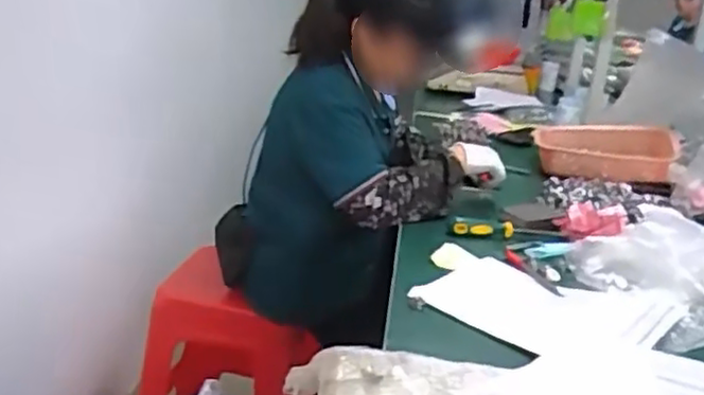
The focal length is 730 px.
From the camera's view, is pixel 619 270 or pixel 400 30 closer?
pixel 619 270

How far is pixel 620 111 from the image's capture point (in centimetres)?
162.0

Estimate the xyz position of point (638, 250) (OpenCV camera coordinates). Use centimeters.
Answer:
(41.6, 7.6, 108.9)

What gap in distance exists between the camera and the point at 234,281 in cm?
151.2

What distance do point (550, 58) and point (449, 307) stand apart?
1.82 metres

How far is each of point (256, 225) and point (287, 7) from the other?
475 millimetres

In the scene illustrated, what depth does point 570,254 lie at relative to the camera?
45.08 inches

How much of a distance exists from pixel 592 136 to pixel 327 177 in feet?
2.15

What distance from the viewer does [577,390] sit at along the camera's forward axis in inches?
29.21

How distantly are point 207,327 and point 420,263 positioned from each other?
60.6 centimetres

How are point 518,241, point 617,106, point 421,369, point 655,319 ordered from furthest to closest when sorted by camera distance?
point 617,106 > point 518,241 > point 655,319 > point 421,369

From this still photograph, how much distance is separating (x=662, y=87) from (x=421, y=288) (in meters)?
0.86

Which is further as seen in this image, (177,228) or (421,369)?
(177,228)

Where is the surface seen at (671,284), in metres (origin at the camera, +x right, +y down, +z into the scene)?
(0.428, 0.116, 1.008)

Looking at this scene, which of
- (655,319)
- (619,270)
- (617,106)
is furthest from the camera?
(617,106)

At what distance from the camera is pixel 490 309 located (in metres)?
0.98

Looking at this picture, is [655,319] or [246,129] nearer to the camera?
[655,319]

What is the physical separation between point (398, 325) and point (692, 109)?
100.6 cm

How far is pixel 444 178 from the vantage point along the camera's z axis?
4.139ft

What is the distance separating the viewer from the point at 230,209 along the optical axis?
1.52 metres

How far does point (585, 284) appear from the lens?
1084 millimetres

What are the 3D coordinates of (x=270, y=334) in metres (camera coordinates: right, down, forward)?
(-0.164, 0.276, 1.488)

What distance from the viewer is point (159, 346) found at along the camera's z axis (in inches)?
62.92
